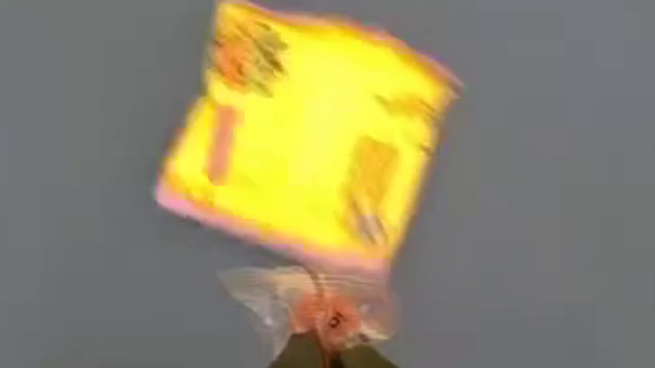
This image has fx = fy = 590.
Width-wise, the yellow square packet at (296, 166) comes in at 7 centimetres.
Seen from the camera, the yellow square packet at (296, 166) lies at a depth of 18 centimetres.
